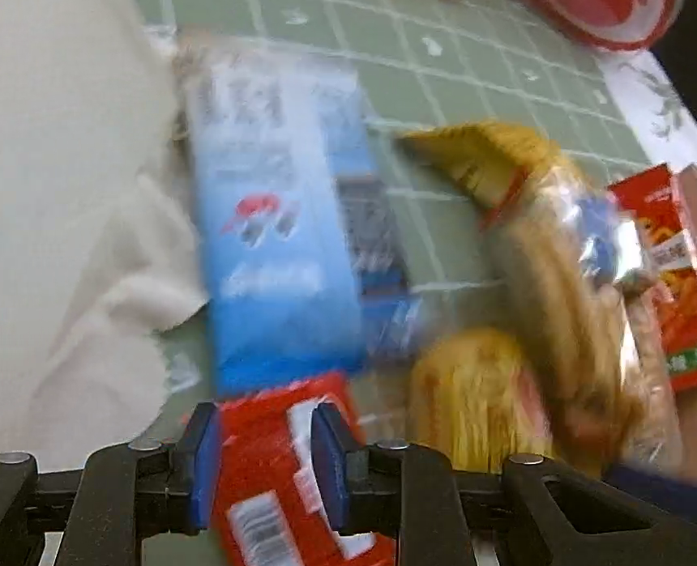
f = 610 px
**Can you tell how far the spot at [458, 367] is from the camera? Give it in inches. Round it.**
roughly 9in

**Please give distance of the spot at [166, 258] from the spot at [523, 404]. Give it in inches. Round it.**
roughly 5in

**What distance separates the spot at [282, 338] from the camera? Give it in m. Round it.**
roughly 0.20m

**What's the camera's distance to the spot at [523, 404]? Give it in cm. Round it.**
roughly 22cm

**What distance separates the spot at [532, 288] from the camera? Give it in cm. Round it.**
roughly 24cm

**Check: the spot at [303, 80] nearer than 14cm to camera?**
nope

